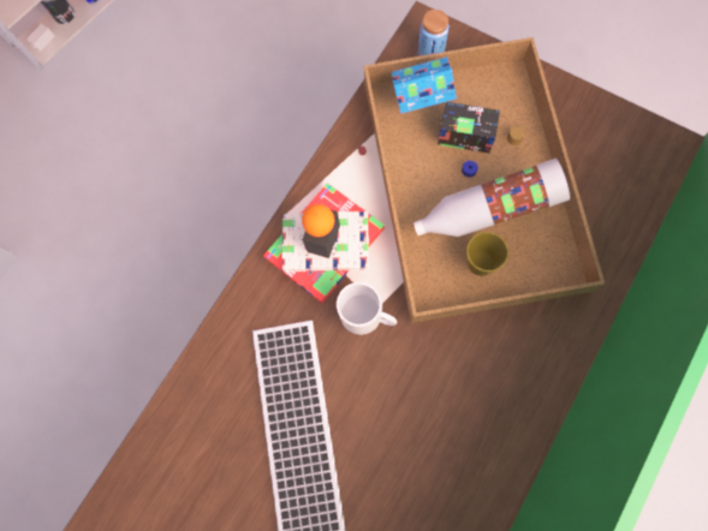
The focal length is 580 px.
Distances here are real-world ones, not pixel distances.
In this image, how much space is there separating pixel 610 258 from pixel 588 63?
123.8cm

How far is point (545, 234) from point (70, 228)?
65.81 inches

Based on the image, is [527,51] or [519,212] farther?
[527,51]

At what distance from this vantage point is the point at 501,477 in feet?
3.851

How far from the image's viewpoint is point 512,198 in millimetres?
1158

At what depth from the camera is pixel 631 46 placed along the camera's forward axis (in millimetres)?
2222

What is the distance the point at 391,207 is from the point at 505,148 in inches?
12.70

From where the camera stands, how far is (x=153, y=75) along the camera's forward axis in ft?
7.456

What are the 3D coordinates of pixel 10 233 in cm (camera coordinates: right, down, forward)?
(-125.1, -11.6, 212.0)

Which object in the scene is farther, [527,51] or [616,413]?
[527,51]

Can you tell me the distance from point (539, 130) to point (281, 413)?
873 mm

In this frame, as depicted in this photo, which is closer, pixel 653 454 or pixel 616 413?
pixel 653 454

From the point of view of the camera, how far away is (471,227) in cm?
119.6

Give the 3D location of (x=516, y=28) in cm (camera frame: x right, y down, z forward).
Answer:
(63.1, -92.3, 226.3)

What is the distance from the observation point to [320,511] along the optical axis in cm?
115.5

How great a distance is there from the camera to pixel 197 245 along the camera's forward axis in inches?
81.86

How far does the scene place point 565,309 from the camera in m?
1.259
